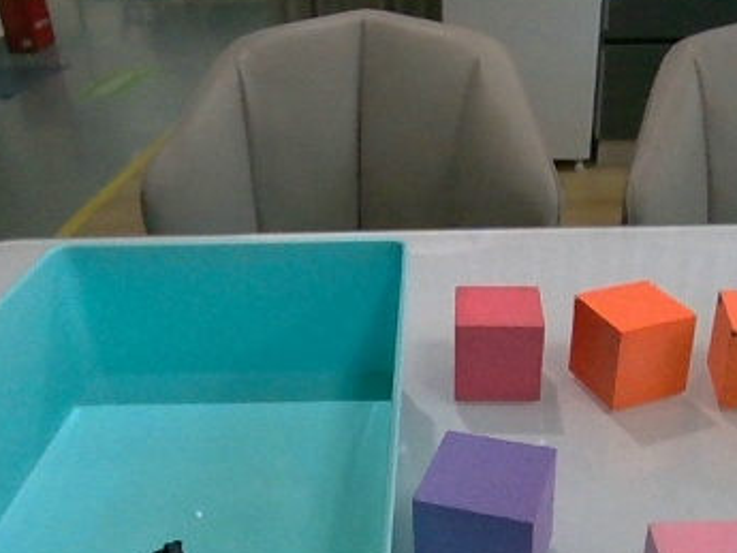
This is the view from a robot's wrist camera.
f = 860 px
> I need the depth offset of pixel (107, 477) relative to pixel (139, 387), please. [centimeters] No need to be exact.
-9 cm
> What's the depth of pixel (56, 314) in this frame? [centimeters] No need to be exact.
57 cm
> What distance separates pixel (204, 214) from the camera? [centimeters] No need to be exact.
100 cm
